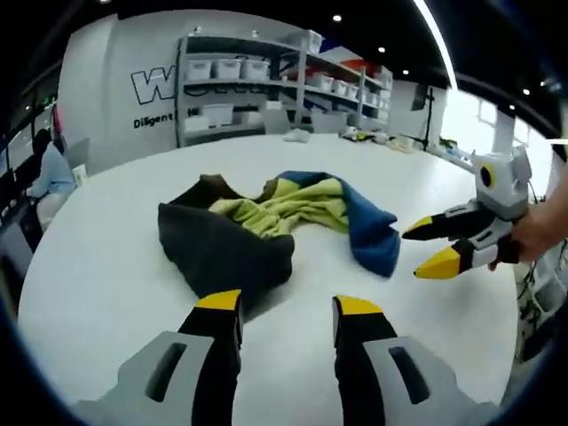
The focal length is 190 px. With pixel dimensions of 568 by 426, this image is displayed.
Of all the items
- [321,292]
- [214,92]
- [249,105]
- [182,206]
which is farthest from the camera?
[249,105]

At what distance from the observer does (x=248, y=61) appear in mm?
1576

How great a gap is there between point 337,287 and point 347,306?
10.0cm

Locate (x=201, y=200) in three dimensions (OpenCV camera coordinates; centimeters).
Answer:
(-11.3, -1.6, 22.8)

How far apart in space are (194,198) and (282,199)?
12.6 centimetres

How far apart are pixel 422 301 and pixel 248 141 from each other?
0.89 meters

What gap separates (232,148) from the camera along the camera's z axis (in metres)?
0.70

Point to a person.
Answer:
(49, 172)

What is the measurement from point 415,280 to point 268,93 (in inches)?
120.23

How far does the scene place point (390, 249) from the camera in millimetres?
209

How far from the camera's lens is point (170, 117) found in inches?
72.00

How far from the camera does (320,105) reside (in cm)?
317.8

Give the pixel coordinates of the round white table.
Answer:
(107, 231)

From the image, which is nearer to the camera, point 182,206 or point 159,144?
point 182,206

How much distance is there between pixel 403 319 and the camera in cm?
14.2

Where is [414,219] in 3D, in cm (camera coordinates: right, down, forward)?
(24.9, 1.5, 30.9)

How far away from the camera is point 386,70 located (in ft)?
11.77

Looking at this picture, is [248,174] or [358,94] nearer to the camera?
[248,174]

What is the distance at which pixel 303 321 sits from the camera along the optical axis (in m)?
0.15

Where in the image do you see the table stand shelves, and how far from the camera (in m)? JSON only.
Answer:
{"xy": [266, 89], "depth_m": 2.451}

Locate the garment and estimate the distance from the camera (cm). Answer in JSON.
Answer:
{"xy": [276, 222], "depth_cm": 23.4}
